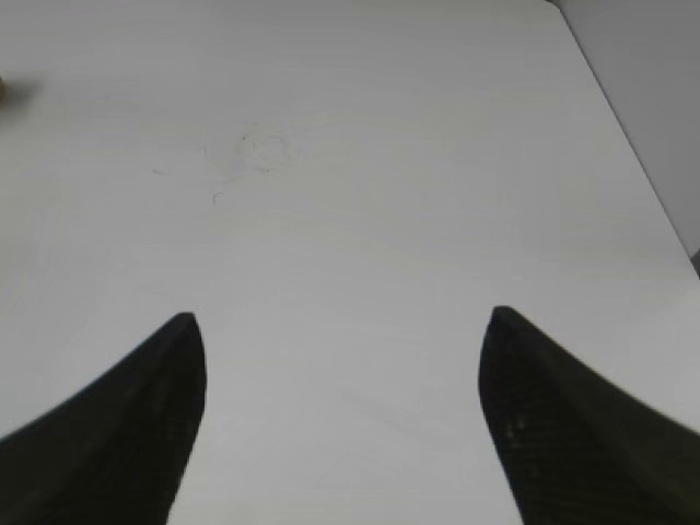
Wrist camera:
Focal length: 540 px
Identify the one closer to the camera: point (x=505, y=382) or point (x=531, y=36). Reply in plain English. Weighing point (x=505, y=382) against point (x=531, y=36) for camera distance, the nearer is point (x=505, y=382).
what depth is point (x=81, y=249) at
Reply in plain English. Measured from the camera, point (x=81, y=249) is 38.7 centimeters away.
Give the depth of point (x=45, y=281) relative to the camera. Reply in plain English. The range from the camera to point (x=45, y=281) is 36.9 centimeters.
Tell me the distance from the camera to point (x=566, y=489). Reply in plain English. From the look of it, point (x=566, y=489) is 8.5 centimeters from the camera.
Point (x=683, y=184) — depth? Reply in plain English. Along the camera's viewing axis, point (x=683, y=184) is 42.1 centimeters out.
From the camera, how far is point (x=678, y=248)? Reply in plain English. From the lens, point (x=678, y=248) is about 41.4 centimeters away.
How far apart are point (x=45, y=281) and point (x=683, y=184) in real space, point to point? Reply in plain English. The Euclidean distance from point (x=45, y=281) to point (x=683, y=184) measures 47.4 centimeters.
